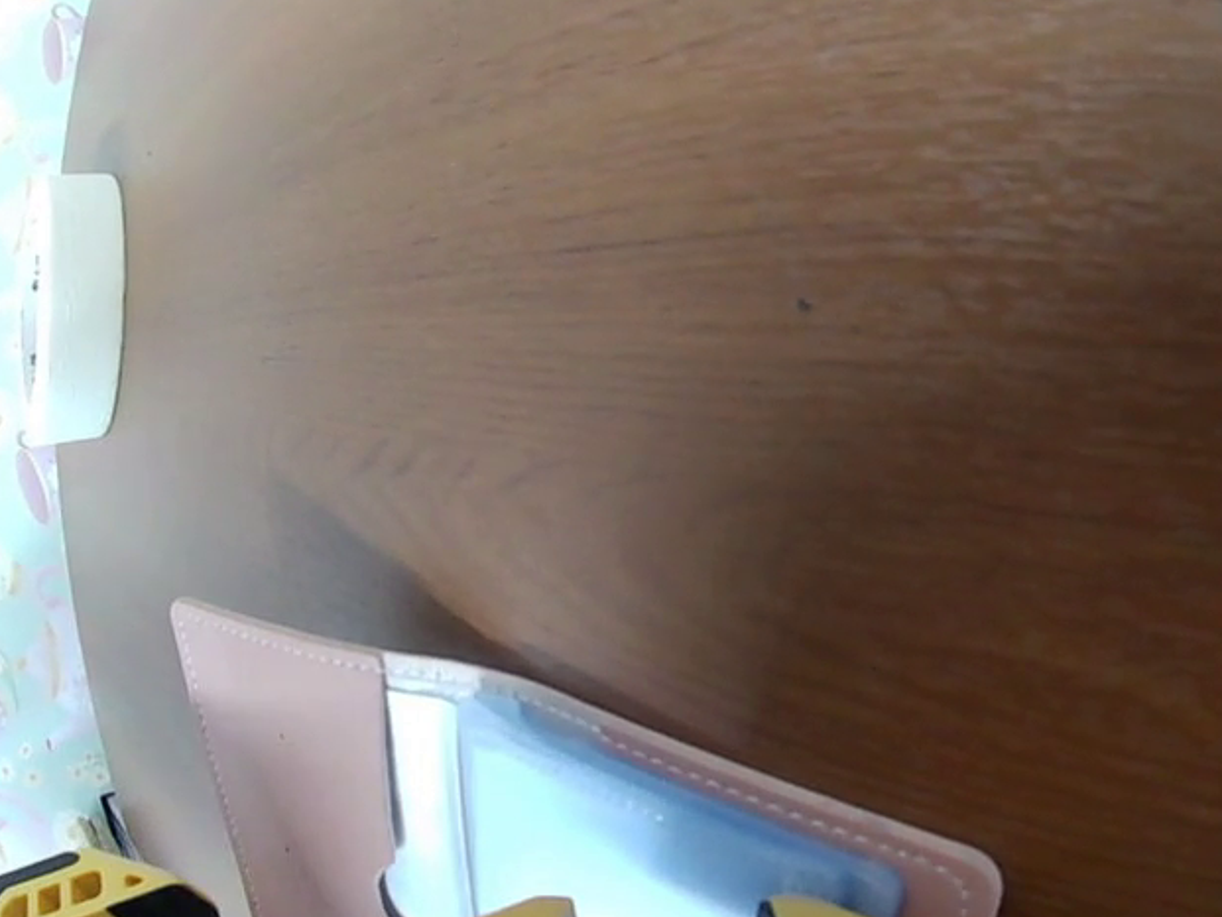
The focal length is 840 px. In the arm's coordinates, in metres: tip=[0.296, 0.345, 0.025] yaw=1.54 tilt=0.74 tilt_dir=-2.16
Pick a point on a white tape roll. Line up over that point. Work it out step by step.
White tape roll: at (73, 307)
Where the gripper would land: (750, 879)
Offset right in the picture ~ -0.275 m
Offset up in the picture ~ 0.103 m
Picture right, in the arm's axes = (cos(yaw), sin(yaw)) = (cos(1.54), sin(1.54)) = (0.031, 1.000)
Picture up, in the arm's axes = (-sin(yaw), cos(yaw)) = (-1.000, 0.031)
Move = offset right * picture right + offset up * picture up = -0.275 * (0.031, 1.000) + 0.103 * (-1.000, 0.031) = (-0.112, -0.272) m
Target = tip + move = (0.296, 0.345) + (-0.112, -0.272) = (0.184, 0.073) m
Distance to move = sqrt((-0.112)**2 + (-0.272)**2) = 0.294 m
Lined up to begin with (within 0.02 m)? 0.294 >= 0.02, so no
